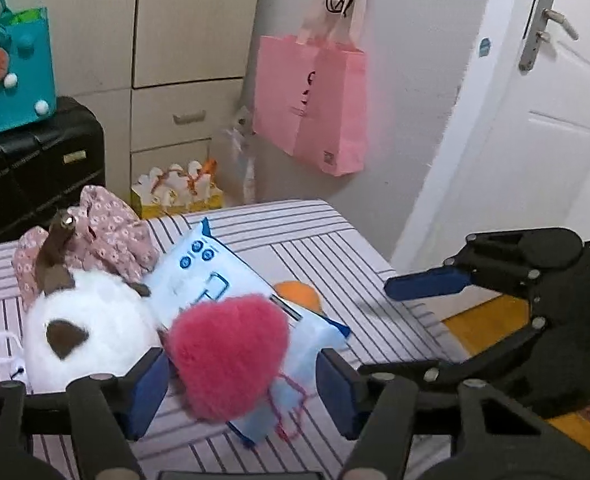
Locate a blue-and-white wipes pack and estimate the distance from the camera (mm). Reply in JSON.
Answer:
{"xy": [205, 277], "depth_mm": 242}

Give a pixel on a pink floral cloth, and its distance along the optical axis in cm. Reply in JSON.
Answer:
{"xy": [109, 238], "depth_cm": 23.9}

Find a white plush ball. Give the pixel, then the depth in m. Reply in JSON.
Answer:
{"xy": [87, 340], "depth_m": 0.165}

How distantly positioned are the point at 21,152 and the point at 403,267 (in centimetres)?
82.3

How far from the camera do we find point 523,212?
1.10m

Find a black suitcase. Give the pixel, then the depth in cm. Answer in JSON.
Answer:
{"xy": [19, 181], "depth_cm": 66.1}

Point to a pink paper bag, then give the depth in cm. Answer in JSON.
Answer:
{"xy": [313, 102], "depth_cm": 86.4}

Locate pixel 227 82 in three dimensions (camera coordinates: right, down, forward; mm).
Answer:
(-182, -448, 1133)

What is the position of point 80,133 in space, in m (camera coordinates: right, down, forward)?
(-0.404, -0.210, 0.717)

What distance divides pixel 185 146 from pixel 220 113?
139mm

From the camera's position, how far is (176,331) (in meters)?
0.19

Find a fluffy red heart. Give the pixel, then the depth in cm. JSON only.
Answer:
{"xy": [231, 357], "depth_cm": 18.4}

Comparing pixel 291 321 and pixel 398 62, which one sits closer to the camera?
pixel 291 321

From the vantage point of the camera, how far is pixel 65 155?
2.327 ft

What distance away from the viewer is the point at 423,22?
26.66 inches

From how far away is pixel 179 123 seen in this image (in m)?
1.11

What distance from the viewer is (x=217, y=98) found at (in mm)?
1146

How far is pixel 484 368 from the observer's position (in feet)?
0.60

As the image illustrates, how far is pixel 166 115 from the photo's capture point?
1069 millimetres

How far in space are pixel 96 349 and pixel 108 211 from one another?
12.7cm

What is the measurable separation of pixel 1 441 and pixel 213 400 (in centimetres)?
13.8

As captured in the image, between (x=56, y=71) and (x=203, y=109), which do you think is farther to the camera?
(x=203, y=109)

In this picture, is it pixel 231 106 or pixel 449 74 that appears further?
pixel 231 106
